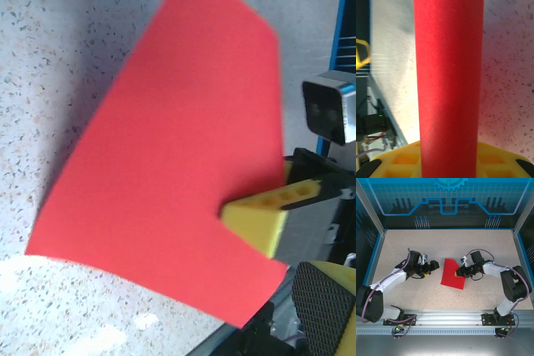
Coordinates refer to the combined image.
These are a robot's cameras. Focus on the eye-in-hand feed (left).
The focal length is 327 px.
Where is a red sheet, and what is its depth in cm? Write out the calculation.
Location: (169, 163)
Edge pixels: (137, 284), (278, 40)
Size in the image = sqrt((278 - 137)**2 + (284 - 40)**2) = 282 px
Real size ~ 18.3 cm
Depth = focal length * real size / size in the image = 327 * 18.3 / 282 = 21.2 cm
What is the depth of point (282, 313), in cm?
63.6
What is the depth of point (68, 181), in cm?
19.5
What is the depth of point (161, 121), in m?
0.183
